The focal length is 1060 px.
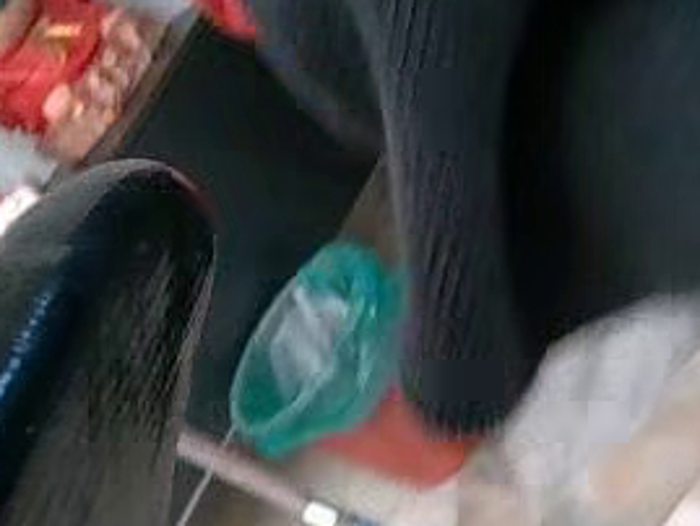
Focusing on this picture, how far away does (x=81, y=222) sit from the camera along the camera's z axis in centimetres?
8.2

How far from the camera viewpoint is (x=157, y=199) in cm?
8.9

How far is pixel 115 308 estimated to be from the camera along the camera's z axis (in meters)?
0.07

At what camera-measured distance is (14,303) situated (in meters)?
0.07

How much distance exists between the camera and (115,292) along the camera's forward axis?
0.251ft

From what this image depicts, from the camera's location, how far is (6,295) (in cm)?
7.4

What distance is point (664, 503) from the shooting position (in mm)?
1060

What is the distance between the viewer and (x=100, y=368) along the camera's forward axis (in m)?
0.07
